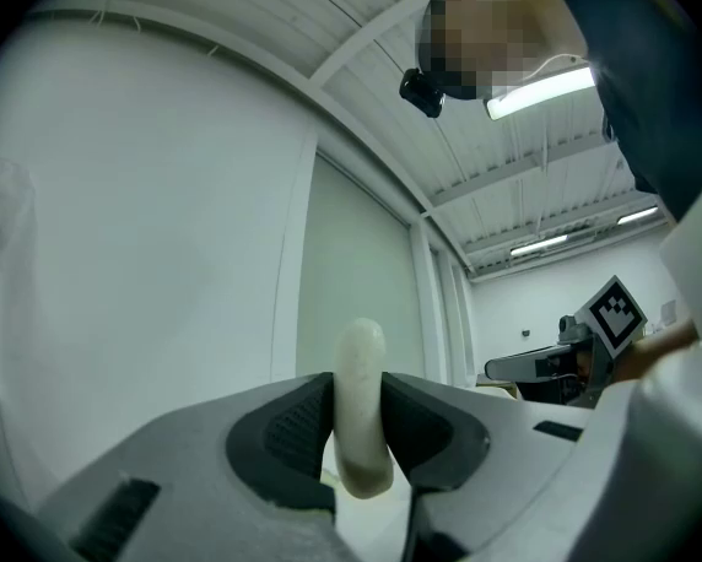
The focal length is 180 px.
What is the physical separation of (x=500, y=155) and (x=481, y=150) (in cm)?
25.8

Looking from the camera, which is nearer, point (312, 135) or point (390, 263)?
point (312, 135)

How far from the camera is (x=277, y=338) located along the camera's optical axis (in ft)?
1.98

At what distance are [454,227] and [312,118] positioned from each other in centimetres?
257.2

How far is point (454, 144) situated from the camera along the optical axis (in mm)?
1440

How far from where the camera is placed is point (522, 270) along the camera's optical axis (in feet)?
10.86

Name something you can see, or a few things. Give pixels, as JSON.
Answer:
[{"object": "long white ceiling tube lamp", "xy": [547, 90]}]

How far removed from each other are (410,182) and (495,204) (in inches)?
59.74

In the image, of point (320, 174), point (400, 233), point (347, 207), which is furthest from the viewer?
point (400, 233)

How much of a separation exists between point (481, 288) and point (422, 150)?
3650 millimetres

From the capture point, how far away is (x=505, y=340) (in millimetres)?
3221

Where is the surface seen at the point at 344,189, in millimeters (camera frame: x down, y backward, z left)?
(-755, -1437, 57)

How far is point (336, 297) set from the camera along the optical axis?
1.08 m

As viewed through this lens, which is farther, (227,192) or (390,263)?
(390,263)

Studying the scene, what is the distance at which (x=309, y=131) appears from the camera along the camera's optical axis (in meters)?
1.04

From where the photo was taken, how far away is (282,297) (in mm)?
661

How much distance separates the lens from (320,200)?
3.918 feet

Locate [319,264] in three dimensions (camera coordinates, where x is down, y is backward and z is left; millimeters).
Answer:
(-95, -1048, 179)
